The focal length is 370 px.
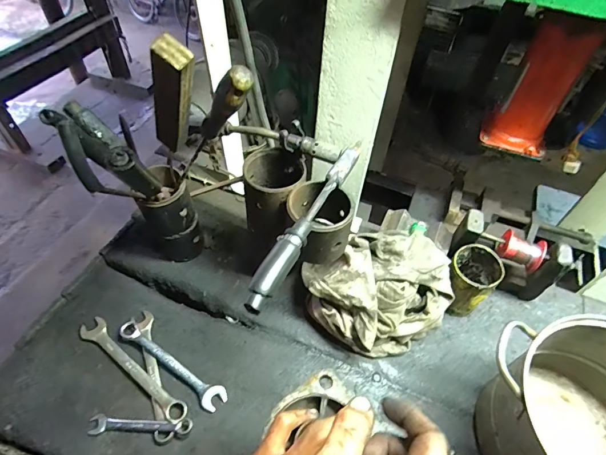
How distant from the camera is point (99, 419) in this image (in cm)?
53.0

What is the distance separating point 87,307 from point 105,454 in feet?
0.761

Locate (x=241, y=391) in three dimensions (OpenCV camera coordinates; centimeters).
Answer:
(-9.4, 25.0, 56.6)

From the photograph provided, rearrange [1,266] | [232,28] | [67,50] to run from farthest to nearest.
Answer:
[67,50]
[1,266]
[232,28]

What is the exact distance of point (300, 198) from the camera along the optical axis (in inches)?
20.22

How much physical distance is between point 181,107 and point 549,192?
1547mm

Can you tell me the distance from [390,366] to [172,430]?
333mm

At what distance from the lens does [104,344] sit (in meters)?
0.592

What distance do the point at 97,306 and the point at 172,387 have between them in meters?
0.199

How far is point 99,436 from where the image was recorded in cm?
52.2

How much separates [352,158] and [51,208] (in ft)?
7.707

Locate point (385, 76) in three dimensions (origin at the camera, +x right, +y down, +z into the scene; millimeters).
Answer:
(147, -269, 664)

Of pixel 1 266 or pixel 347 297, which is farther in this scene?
pixel 1 266

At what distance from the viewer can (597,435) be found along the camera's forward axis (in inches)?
21.03

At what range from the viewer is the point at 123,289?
0.661 m

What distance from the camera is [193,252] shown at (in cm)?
69.9

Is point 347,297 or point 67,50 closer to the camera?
point 347,297

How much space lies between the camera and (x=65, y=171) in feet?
7.947

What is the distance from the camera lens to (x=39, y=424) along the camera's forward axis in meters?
0.526

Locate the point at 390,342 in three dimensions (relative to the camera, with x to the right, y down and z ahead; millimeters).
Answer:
(139, 181, 589)

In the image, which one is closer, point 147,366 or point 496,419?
point 496,419

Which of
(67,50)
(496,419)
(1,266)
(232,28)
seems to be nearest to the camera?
(496,419)

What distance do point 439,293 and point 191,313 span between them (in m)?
0.412
